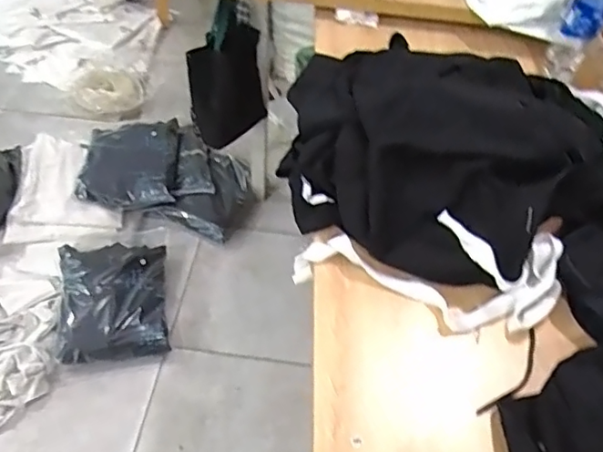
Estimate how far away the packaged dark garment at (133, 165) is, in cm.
162.0
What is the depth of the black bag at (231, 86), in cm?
131.9
